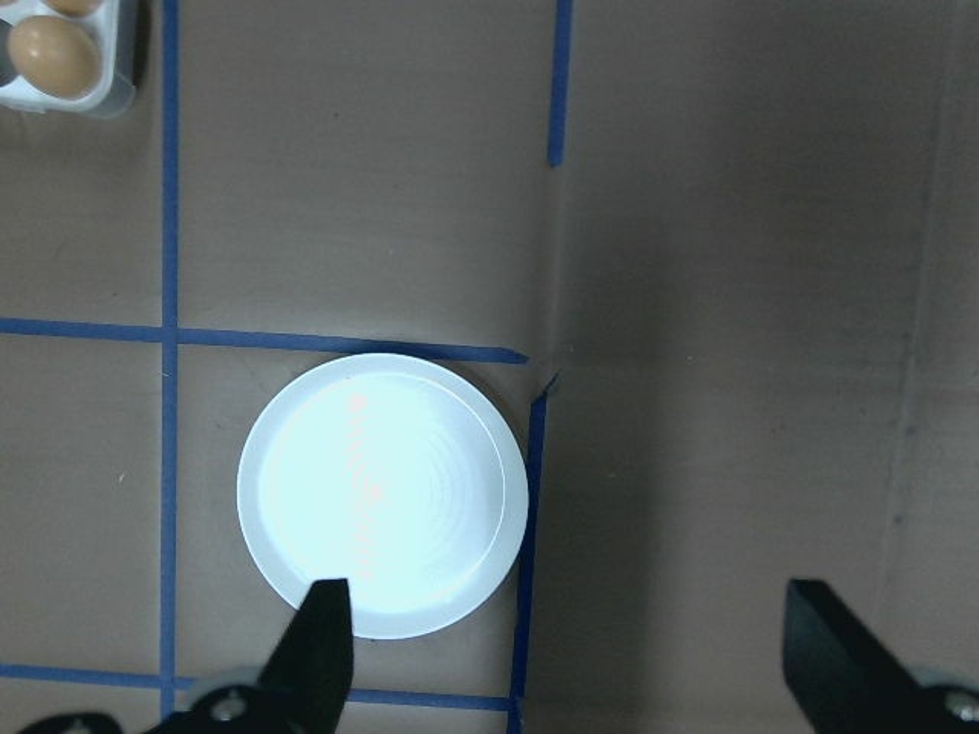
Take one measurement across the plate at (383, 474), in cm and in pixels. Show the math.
True span ≈ 18.5 cm
Edge pixels: (251, 432), (516, 555)
Apparent span = √((516 - 251)² + (555 - 432)²) = 292 px
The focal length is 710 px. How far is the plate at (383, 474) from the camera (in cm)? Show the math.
Distance = focal length × true span / apparent span = 710 × 18.5 / 292 = 45.0 cm
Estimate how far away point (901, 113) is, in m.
0.43
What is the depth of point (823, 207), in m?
0.44
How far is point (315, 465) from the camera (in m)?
0.46
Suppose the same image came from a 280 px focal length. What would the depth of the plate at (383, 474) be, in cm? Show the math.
Distance = focal length × true span / apparent span = 280 × 18.5 / 292 = 17.7 cm
